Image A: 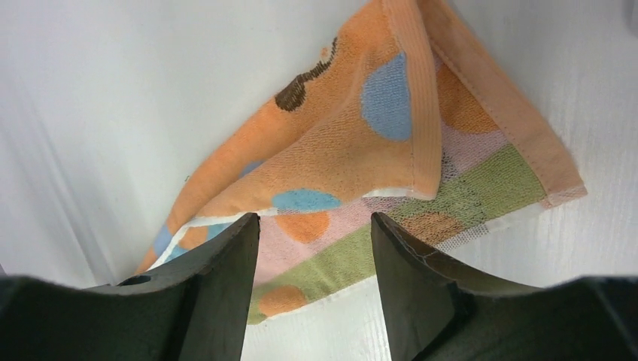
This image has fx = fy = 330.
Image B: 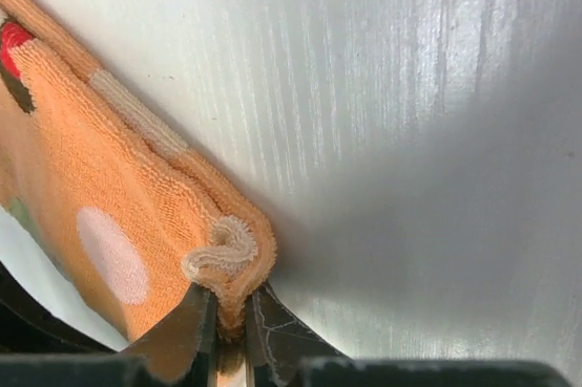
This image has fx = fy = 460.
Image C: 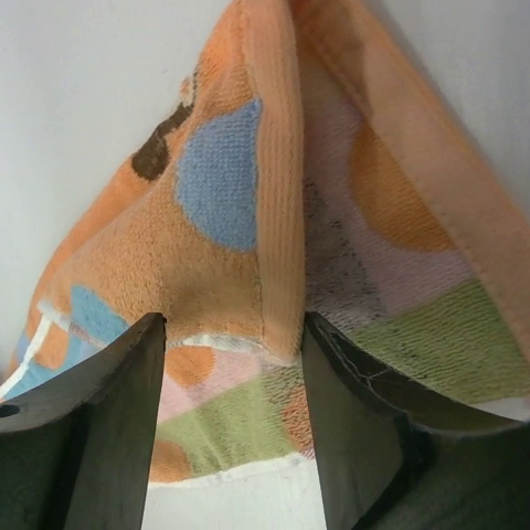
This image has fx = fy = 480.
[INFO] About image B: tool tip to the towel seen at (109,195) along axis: 3.2 centimetres
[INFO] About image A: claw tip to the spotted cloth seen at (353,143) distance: 5.4 centimetres
